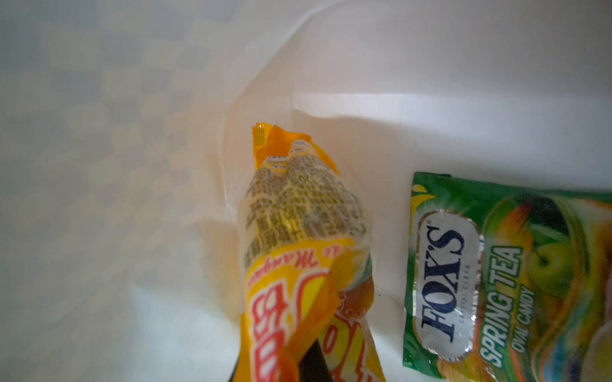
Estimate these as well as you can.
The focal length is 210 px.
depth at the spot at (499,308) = 0.13 metres
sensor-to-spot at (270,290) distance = 0.06 metres
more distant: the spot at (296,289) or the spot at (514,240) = the spot at (514,240)
